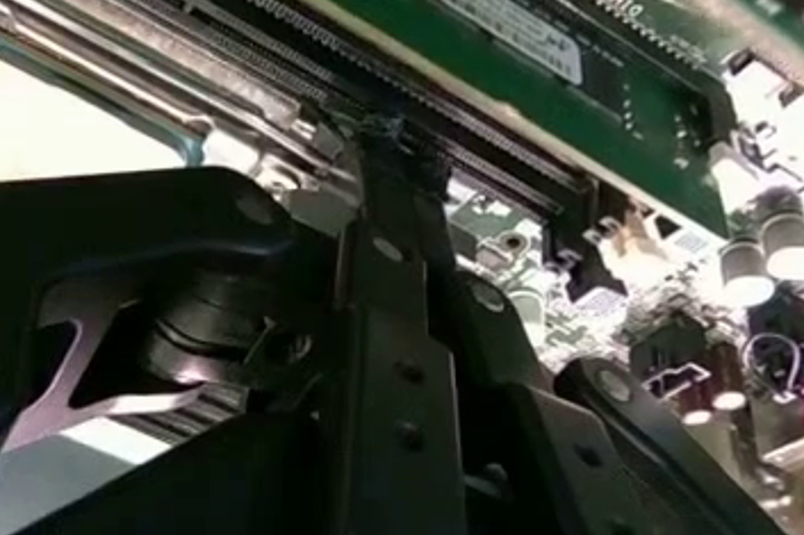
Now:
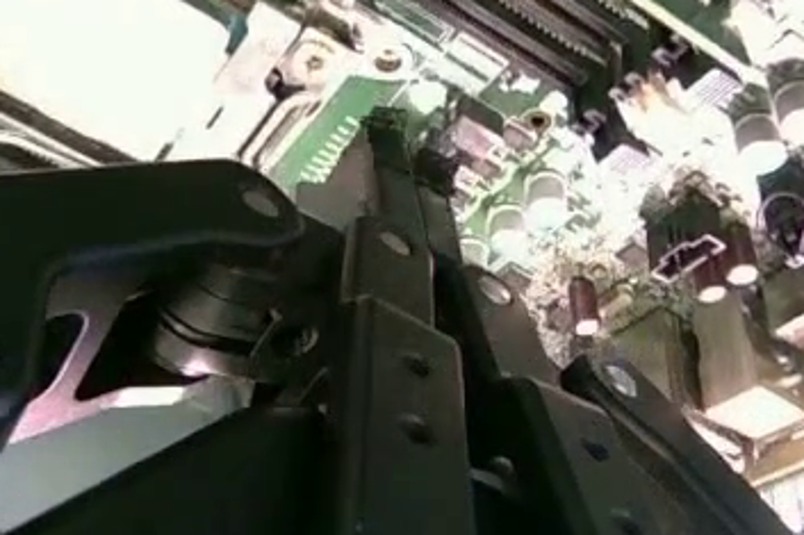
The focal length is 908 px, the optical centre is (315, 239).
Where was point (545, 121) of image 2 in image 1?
[521, 243]
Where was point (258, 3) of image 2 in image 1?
[214, 130]
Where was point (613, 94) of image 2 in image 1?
[589, 236]
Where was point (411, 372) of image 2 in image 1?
on the gripper
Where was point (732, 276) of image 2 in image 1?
[718, 402]
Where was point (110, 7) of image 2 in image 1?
[58, 133]
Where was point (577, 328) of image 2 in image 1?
hidden
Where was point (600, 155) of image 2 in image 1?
[575, 295]
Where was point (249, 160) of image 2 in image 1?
hidden
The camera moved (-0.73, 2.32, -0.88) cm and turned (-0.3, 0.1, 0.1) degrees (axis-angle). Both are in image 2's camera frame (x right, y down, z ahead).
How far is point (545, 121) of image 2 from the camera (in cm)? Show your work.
Match in image 1: (521, 243)
Lens distortion: small
Corrected for the turn = (521, 243) rotated by (0.3, -0.1, -0.1) degrees = (519, 238)
Shift in y = 238 - 121 = 117 px
Pixels from centre = 238 - 239 = -1 px
Depth = (focal length * move down - pixels from centre * move ahead) / shift = (908 * 2.32 - (-1) * (-0.88)) / 117 = (2106.56 - 0.88) / 117 = 2105.68 / 117 = 18.0 cm
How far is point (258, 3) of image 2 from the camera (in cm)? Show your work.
Match in image 1: (214, 130)
Lens distortion: small
Corrected for the turn = (214, 130) rotated by (0.3, -0.1, -0.1) degrees = (212, 125)
Shift in y = 125 - 3 = 122 px
Pixels from centre = 125 - 239 = -114 px
Depth = (focal length * move down - pixels from centre * move ahead) / shift = (908 * 2.32 - (-114) * (-0.88)) / 122 = (2106.56 - 100.32) / 122 = 2006.24 / 122 = 16.4 cm
